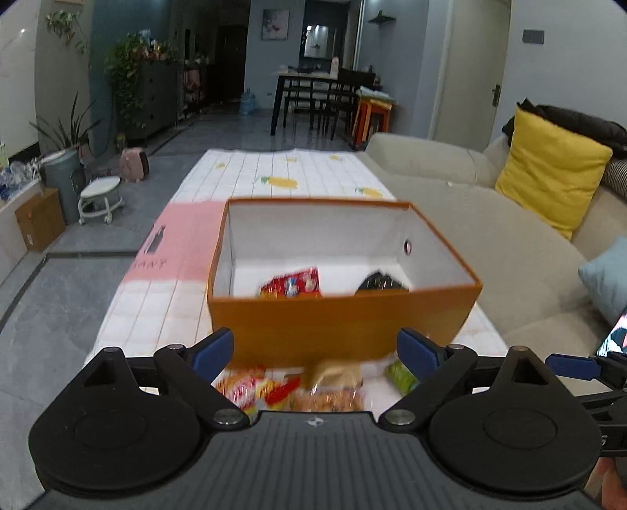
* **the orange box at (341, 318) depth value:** 11.0 inches.
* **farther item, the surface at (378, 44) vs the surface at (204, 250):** The surface at (378, 44).
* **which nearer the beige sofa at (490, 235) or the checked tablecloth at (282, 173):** The beige sofa.
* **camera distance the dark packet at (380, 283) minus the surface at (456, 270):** 2.7 inches.
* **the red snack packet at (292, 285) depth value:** 14.6 inches.
